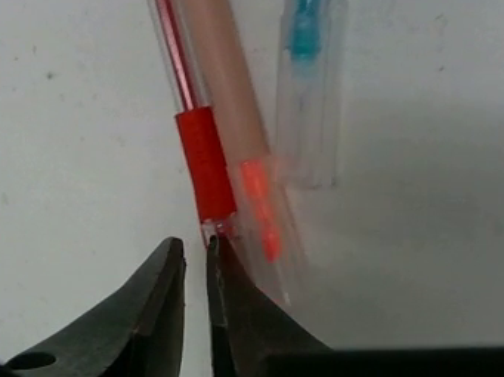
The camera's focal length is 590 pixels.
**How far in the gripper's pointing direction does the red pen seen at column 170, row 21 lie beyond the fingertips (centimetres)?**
5.1

